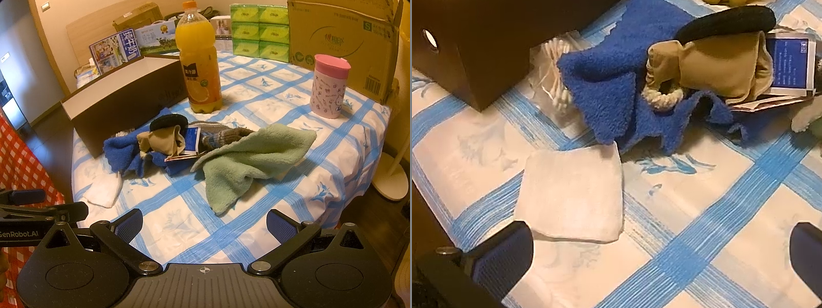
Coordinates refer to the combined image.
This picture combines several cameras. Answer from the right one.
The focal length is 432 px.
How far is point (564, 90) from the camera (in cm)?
34.5
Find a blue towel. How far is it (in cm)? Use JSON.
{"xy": [604, 79], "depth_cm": 32.9}
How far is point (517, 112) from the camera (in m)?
0.355
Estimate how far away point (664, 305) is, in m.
0.253
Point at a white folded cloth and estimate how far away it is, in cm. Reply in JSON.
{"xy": [573, 194], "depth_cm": 29.5}
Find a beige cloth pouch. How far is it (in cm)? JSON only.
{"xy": [714, 68], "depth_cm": 33.5}
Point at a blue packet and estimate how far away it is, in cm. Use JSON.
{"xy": [792, 61], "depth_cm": 33.1}
